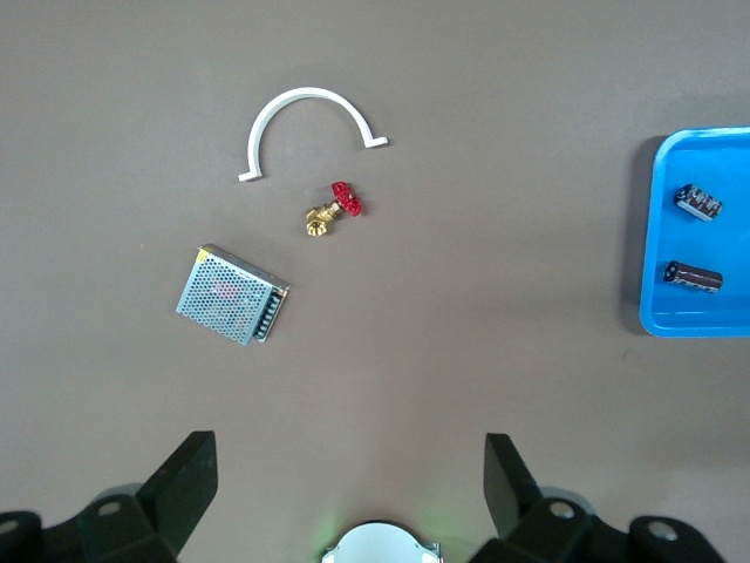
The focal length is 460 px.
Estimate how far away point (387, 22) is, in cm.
56.3
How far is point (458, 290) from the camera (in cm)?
63.2
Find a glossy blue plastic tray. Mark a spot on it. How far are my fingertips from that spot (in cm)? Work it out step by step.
Where the fingertips would meet: at (350, 458), depth ≈ 16.4 cm
Glossy blue plastic tray: at (709, 158), depth ≈ 57.2 cm
Ahead = object depth - fingertip depth = 57.2 - 16.4 = 40.8 cm
Right of the fingertips ≈ 43.1 cm
Down from the fingertips ≈ -22.4 cm
Total distance = √(ahead² + right² + down²) = √(40.8² + 43.1² + (-22.4)²) = 63.4 cm
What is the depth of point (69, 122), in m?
0.613
